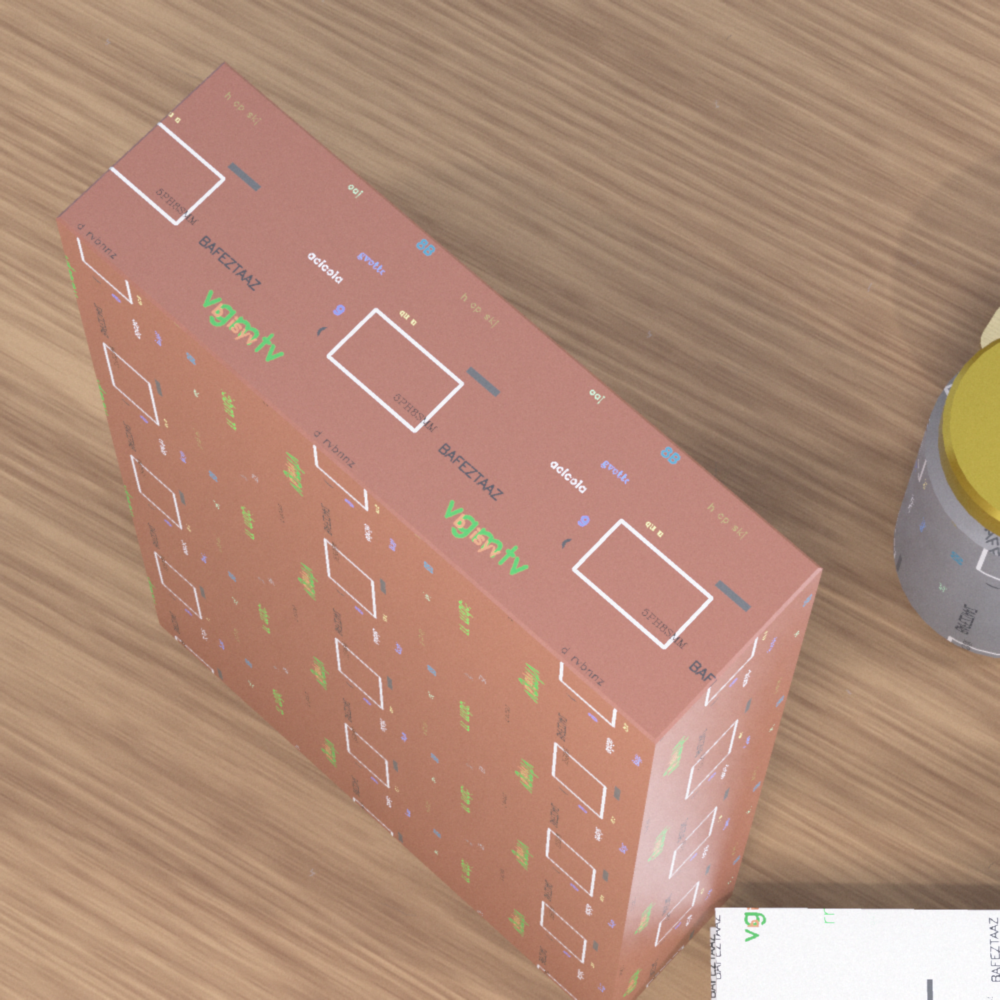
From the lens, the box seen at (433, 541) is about 0.837 m away.
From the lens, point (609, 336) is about 1.196 m away.
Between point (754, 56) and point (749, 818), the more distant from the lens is point (754, 56).
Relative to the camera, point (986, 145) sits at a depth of 1.223 m.
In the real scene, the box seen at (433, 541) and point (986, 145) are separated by 0.449 m, point to point.
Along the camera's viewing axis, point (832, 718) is 1.149 m out.
